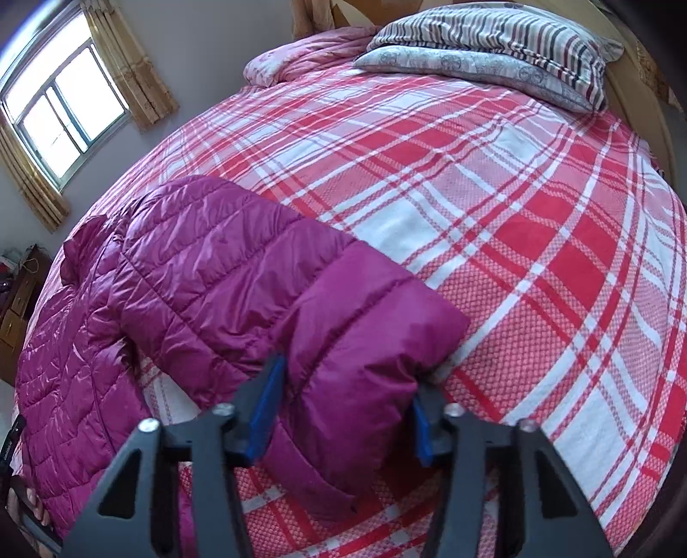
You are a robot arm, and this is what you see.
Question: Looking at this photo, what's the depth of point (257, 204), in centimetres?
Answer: I'd say 16.9 centimetres.

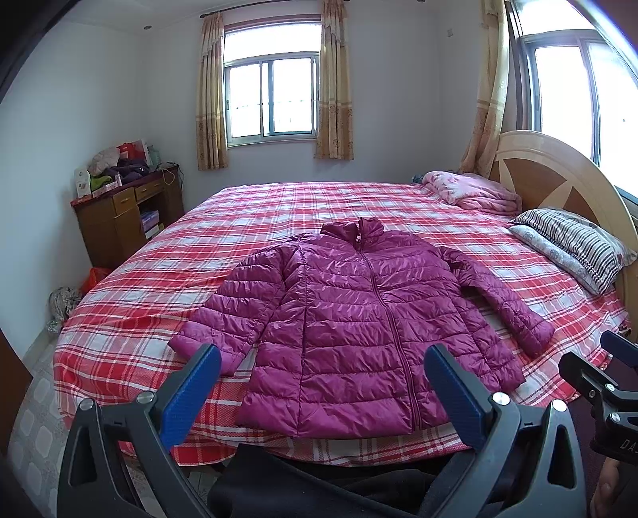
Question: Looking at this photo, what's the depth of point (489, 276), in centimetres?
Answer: I'd say 47.0 centimetres.

